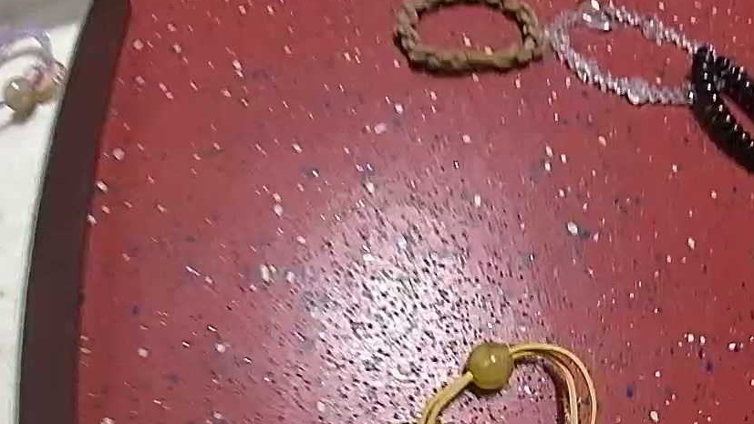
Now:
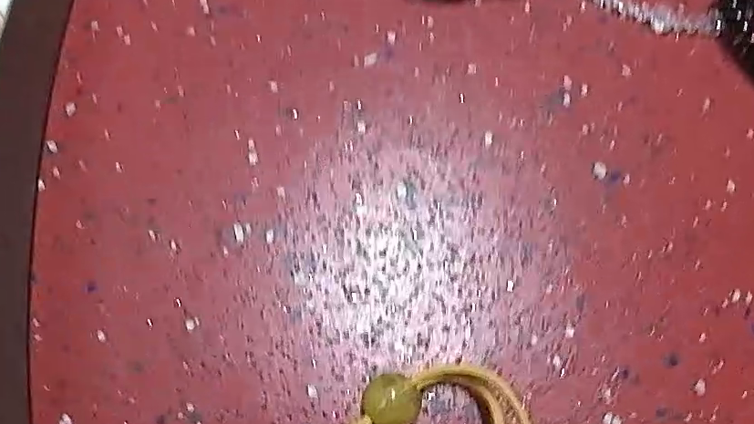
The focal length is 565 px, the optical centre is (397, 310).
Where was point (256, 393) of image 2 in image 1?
[274, 406]
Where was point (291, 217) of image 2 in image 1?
[308, 261]
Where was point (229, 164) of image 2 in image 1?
[257, 213]
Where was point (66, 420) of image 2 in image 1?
[107, 422]
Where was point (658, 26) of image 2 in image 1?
[635, 99]
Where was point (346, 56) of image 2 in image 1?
[360, 124]
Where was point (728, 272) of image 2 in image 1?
[685, 317]
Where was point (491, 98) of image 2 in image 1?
[482, 164]
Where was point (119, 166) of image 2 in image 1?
[162, 208]
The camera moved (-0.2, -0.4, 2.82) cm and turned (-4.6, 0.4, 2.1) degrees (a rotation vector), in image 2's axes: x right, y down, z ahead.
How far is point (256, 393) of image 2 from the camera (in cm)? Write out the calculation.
Same point in image 1: (274, 406)
Lens distortion: small
With the camera's turn undone = (274, 406) rotated by (4.6, -0.4, -2.1) degrees = (274, 364)
Disparity in y = 364 - 393 = -29 px
Pixels from centre = 364 - 310 = 54 px
Depth = (focal length × move down - pixels from centre × move ahead) / disparity = (565 × (-0.4) - 54 × 2.82) / (-29) = (-226 - 152.28) / (-29) = -378.28 / (-29) = 13.0 cm
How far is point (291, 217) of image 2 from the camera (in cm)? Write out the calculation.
Same point in image 1: (308, 261)
Lens distortion: small
With the camera's turn undone = (308, 261) rotated by (4.6, -0.4, -2.1) degrees = (300, 218)
Disparity in x = 300 - 291 = 9 px, too small to triangulate
Estimated depth ≈ 14.4 cm
